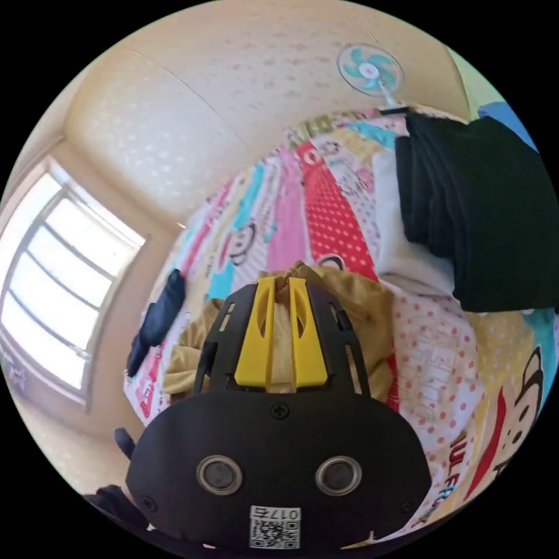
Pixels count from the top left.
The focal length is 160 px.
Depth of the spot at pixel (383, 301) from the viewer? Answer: 19.7cm.
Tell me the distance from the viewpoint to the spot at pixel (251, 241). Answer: 52.8cm.
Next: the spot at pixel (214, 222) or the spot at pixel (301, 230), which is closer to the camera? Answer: The spot at pixel (301, 230).
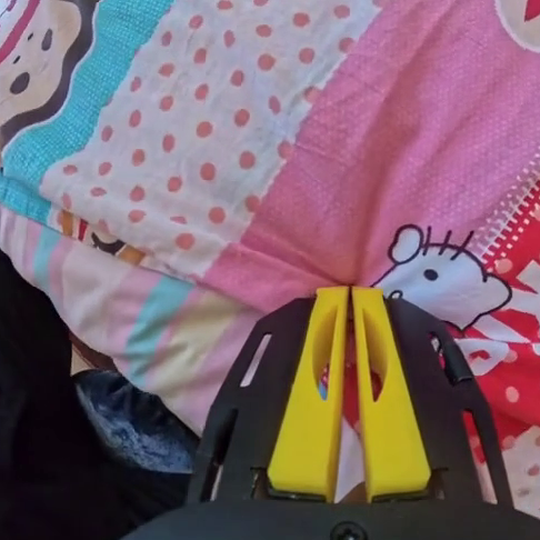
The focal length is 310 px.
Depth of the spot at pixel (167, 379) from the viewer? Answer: 19.7cm.
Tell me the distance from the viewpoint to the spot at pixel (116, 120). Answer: 17.3cm.
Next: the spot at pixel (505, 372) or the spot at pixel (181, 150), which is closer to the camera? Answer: The spot at pixel (505, 372).
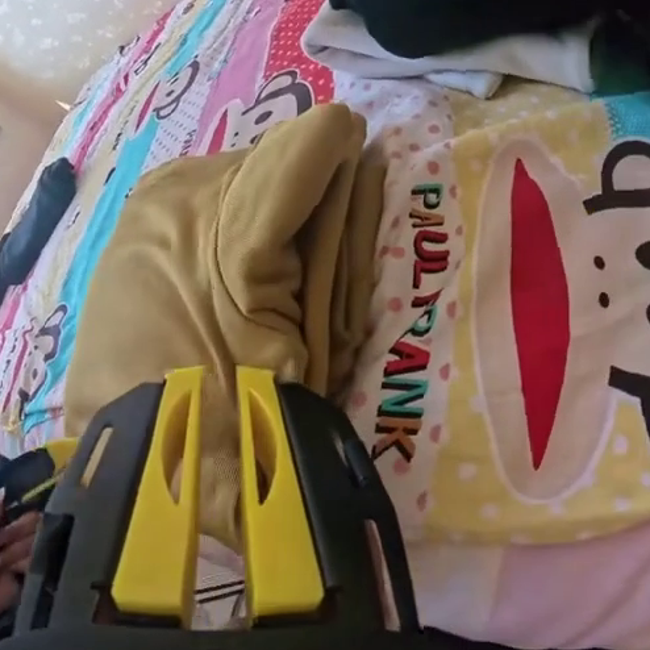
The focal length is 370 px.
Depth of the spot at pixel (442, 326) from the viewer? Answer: 22.0cm.
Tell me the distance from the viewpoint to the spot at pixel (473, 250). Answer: 23.1cm.
